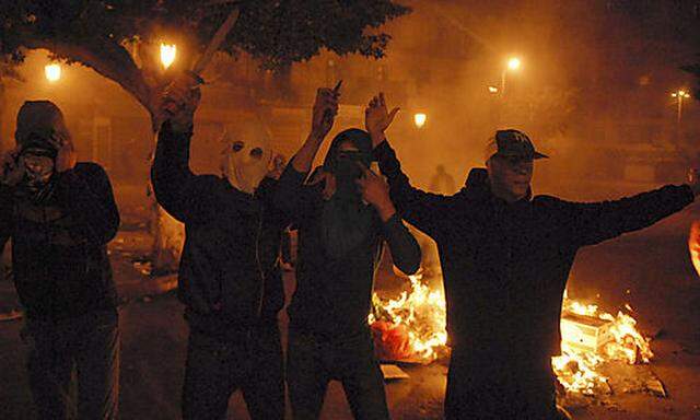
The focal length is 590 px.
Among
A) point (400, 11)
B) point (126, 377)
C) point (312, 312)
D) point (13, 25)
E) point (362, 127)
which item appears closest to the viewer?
point (312, 312)

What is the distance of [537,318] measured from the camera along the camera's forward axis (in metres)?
2.97

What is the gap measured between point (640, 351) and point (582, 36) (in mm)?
50746

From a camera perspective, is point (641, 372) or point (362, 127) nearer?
point (641, 372)

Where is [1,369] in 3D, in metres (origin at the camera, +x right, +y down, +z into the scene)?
(-3.73, 1.71, 6.30)

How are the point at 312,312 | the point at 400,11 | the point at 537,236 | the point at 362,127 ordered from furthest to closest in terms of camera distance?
the point at 362,127 → the point at 400,11 → the point at 312,312 → the point at 537,236

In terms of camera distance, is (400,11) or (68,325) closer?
(68,325)

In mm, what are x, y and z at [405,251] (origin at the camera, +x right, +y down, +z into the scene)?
(309, 230, 3291)

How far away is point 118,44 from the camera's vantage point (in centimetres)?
1045

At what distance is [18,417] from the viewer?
5.16 m

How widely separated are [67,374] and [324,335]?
65.0 inches

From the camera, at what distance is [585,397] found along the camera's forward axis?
622cm

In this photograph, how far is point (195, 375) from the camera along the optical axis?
3.30 m

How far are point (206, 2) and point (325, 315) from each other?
7.71 meters

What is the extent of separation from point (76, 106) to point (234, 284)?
32137 millimetres

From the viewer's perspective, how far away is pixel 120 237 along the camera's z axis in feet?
49.2

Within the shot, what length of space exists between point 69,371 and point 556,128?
35522mm

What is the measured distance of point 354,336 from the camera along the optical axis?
351 centimetres

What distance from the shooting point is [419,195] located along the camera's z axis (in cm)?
337

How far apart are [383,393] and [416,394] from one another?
284 centimetres

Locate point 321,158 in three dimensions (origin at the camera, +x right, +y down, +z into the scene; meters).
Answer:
(-1.70, -3.05, 34.44)

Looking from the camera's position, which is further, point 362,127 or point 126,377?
point 362,127

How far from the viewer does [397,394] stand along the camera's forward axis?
20.2 ft
